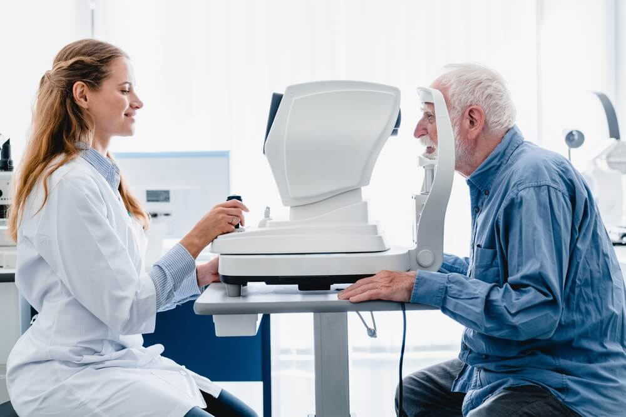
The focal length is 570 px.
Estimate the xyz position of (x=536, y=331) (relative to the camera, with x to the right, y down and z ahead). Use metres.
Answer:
(0.41, 0.22, 1.04)

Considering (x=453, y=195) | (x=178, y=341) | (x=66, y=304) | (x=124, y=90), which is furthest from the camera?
(x=453, y=195)

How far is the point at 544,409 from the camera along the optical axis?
107cm

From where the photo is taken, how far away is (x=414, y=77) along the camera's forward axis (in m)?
3.00

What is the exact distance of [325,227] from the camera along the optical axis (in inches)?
45.3

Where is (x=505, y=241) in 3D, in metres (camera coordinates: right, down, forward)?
(0.38, 0.06, 1.13)

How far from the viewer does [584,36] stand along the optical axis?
3043 millimetres

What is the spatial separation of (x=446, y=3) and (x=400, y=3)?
24cm

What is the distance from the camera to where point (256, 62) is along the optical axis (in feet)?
9.87

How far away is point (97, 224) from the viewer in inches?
43.8

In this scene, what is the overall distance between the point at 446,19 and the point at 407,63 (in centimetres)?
31

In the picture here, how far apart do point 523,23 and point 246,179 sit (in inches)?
66.0

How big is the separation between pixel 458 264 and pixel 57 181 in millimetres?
936

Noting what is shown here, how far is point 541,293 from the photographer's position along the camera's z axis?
1037 millimetres

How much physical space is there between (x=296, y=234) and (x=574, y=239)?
0.55 meters

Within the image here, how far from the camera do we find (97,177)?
121 cm

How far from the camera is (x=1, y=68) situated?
8.76 feet

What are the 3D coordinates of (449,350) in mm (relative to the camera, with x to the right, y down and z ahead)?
(712, 743, 2979)

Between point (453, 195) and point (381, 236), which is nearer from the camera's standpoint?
point (381, 236)

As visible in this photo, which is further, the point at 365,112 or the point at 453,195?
the point at 453,195

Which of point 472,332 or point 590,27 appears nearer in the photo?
point 472,332

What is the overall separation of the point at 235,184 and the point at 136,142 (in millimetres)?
574

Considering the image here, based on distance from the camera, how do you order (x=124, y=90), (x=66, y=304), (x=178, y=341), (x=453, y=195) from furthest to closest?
(x=453, y=195) > (x=178, y=341) > (x=124, y=90) > (x=66, y=304)
